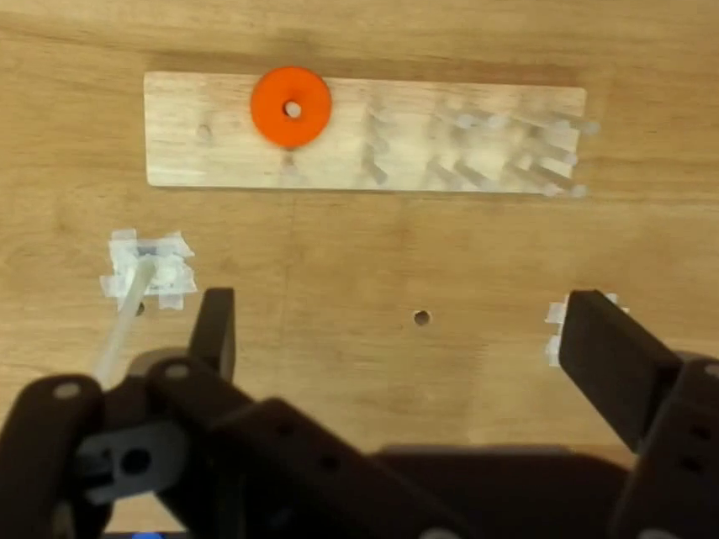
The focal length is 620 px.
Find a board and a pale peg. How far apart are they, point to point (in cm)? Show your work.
Board: pixel (174, 157), depth: about 29.6 cm
Pale peg: pixel (293, 108), depth: about 29.1 cm
Gap in the image plane: about 6.1 cm
Depth gap = 29.6 - 29.1 = 0.5 cm
Total distance = sqrt(gap in the image plane^2 + depth gap^2) = sqrt(6.1^2 + 0.5^2) = 6.1 cm
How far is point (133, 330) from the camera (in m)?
0.336
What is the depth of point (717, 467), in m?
0.084
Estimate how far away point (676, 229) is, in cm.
35.0
